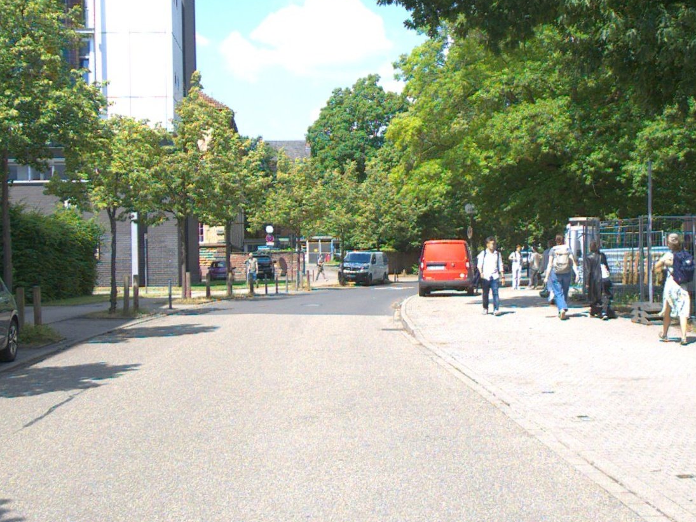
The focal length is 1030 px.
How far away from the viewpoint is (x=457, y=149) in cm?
4394

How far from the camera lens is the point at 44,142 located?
19636 mm

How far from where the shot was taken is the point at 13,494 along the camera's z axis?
6641 mm

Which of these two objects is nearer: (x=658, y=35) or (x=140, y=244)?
(x=658, y=35)

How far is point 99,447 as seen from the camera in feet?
26.7

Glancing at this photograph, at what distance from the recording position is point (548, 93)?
45.8 m

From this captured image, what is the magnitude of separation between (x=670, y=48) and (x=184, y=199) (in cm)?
2079

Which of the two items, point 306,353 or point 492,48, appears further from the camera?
point 492,48

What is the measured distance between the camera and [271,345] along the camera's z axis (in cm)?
1765

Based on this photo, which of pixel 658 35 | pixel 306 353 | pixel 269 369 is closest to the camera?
pixel 269 369

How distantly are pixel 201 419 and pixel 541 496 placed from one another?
12.7 feet

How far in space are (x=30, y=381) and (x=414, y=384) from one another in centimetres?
497

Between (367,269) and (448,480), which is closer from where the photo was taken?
(448,480)

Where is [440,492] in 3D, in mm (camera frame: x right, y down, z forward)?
(606, 1451, 6760)

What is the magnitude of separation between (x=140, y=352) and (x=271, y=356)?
2.52 metres

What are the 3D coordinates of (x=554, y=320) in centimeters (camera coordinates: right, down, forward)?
(418, 114, 2079)

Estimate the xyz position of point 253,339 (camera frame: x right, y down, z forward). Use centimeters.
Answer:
(-174, 138, 1892)

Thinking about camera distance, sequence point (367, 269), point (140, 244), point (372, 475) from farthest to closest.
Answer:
point (367, 269), point (140, 244), point (372, 475)

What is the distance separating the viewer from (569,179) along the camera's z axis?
4527cm

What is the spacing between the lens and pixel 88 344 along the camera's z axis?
62.1 ft

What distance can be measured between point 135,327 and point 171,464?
16541 mm

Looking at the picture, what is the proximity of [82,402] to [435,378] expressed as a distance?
4358mm

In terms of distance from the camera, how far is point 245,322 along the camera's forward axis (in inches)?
921
